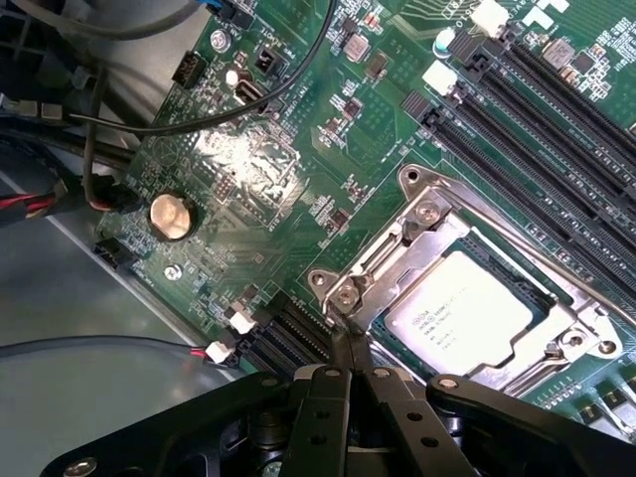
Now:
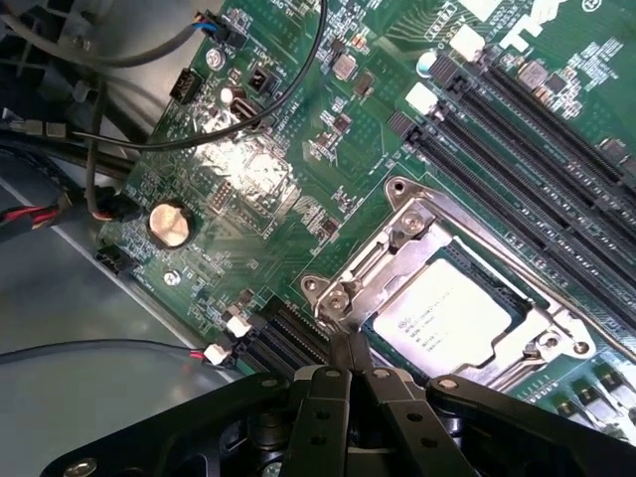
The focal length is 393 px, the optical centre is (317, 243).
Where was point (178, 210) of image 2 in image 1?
[180, 200]
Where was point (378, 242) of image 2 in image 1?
[390, 234]
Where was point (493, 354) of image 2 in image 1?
[512, 353]
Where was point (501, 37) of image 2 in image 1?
[524, 13]
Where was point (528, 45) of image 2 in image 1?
[553, 21]
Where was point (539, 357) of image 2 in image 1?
[561, 356]
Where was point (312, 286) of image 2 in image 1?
[320, 281]
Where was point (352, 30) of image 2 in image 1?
[365, 8]
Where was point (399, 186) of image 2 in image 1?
[414, 174]
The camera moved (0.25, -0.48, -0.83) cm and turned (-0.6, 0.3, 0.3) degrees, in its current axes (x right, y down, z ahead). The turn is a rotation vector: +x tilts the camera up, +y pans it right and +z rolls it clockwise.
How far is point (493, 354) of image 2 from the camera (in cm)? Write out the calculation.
In image 1: (512, 353)
Lens distortion: small
With the camera's turn undone = (512, 353) rotated by (0.6, -0.3, -0.3) degrees = (509, 347)
Parallax in x = 509 - 493 = 16 px
Pixels from centre = 509 - 317 = 192 px
Depth = (focal length · move right - pixels from centre · move ahead) / parallax = (393 · 0.25 - 192 · (-0.83)) / 16 = (98.25 - (-159.36)) / 16 = 257.61 / 16 = 16.1 cm
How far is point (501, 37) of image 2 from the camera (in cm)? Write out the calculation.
In image 1: (524, 13)
Lens distortion: small
With the camera's turn undone = (524, 13) rotated by (0.6, -0.3, -0.3) degrees = (521, 7)
Parallax in y = 7 - 37 = -30 px
Pixels from centre = 7 - 243 = -236 px
Depth = (focal length · move down - pixels from centre · move ahead) / parallax = (393 · (-0.48) - (-236) · (-0.83)) / (-30) = (-188.64 - 195.88) / (-30) = -384.52 / (-30) = 12.8 cm
